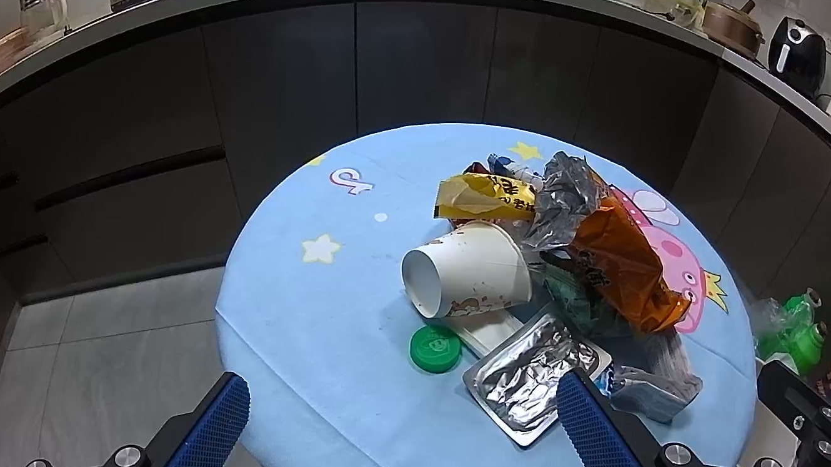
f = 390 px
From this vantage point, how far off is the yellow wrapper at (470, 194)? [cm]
The camera sees the yellow wrapper at (470, 194) at a depth of 30.4 centimetres.
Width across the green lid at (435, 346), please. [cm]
The green lid at (435, 346) has a width of 3.6 centimetres.
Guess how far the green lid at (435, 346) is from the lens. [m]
The green lid at (435, 346) lies at roughly 0.272 metres from the camera.
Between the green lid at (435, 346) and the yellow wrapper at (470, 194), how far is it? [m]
The vector from the yellow wrapper at (470, 194) to the green lid at (435, 346) has a length of 0.125 metres.
